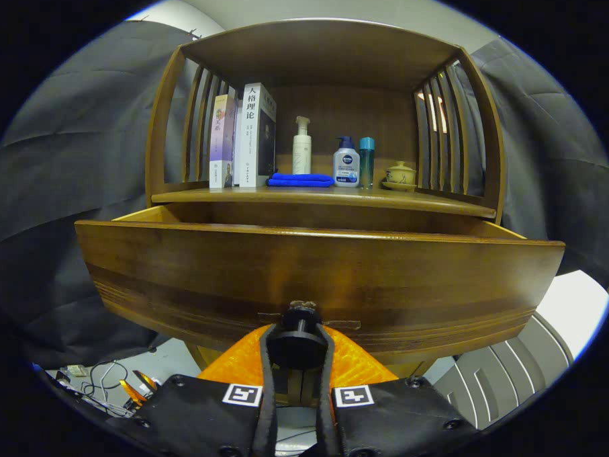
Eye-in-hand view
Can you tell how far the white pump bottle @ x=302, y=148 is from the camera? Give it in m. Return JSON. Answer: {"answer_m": 0.477}
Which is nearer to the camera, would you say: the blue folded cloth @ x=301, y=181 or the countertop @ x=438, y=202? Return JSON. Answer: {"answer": "countertop"}
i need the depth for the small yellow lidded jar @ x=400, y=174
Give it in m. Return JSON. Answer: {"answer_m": 0.474}
